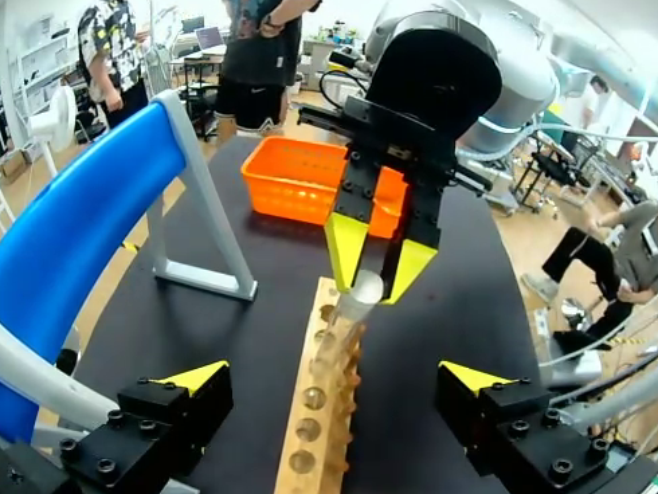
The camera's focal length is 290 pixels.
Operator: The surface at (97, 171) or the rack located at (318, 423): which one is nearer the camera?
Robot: The surface at (97, 171)
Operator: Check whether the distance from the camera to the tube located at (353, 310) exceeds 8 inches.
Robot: No
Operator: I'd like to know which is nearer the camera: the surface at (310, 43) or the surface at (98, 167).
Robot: The surface at (98, 167)
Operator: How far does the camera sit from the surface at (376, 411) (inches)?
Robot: Roughly 11.7 inches
